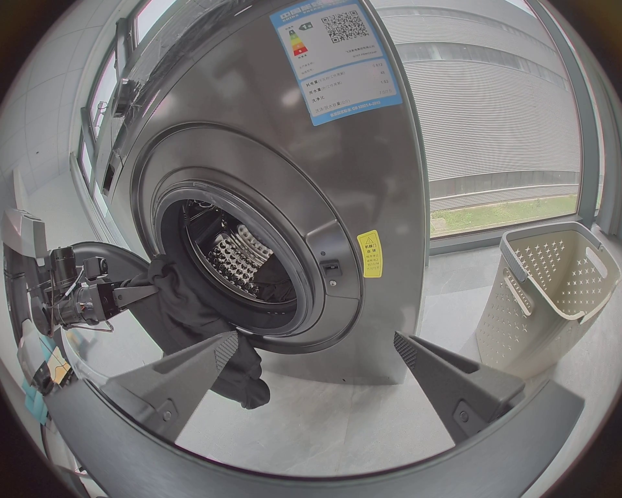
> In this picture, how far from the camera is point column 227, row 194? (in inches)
6.3 inches
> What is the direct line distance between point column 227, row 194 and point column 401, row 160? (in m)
0.162 metres
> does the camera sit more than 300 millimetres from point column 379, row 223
No
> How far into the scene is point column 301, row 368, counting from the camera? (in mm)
400 millimetres
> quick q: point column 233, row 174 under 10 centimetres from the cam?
No
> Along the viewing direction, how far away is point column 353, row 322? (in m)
0.223 metres
